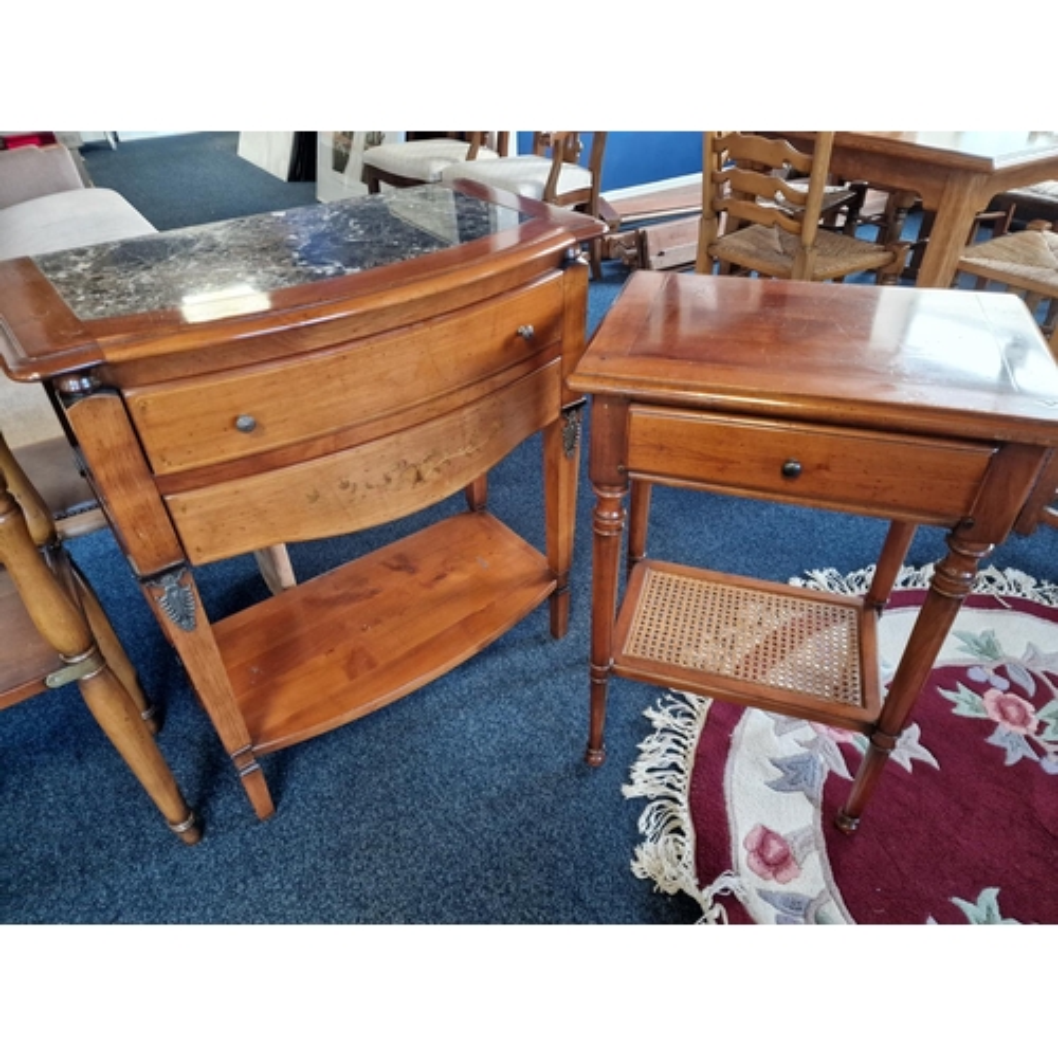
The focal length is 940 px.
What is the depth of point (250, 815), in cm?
141.7
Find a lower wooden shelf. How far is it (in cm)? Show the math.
Position in the image: (379, 627)
Endpoints: (235, 695), (536, 551)
Size in the image = √((536 − 235)² + (695 − 551)²) = 334 px
Physical size ≈ 53.5 cm
Depth = focal length × physical size / size in the image = 940 × 53.5 / 334 = 150.6 cm
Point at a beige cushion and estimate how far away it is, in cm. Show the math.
Position in the image: (519, 174)
Endpoints: (445, 170), (591, 178)
Size in the image = √((591 − 445)² + (178 − 170)²) = 146 px
Physical size ≈ 42.6 cm
Depth = focal length × physical size / size in the image = 940 × 42.6 / 146 = 274.3 cm
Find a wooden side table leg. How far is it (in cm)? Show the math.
Position in the image: (915, 667)
Endpoints: (845, 832), (970, 542)
Size in the image = √((970 − 845)² + (832 − 542)²) = 316 px
Physical size ≈ 38.6 cm
Depth = focal length × physical size / size in the image = 940 × 38.6 / 316 = 114.8 cm
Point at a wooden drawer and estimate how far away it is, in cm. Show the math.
Position in the image: (345, 381)
Endpoints: (142, 441), (561, 318)
Size in the image = √((561 − 142)² + (441 − 318)²) = 437 px
Physical size ≈ 50.6 cm
Depth = focal length × physical size / size in the image = 940 × 50.6 / 437 = 108.8 cm
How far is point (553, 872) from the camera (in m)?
1.327
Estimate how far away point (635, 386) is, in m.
1.070
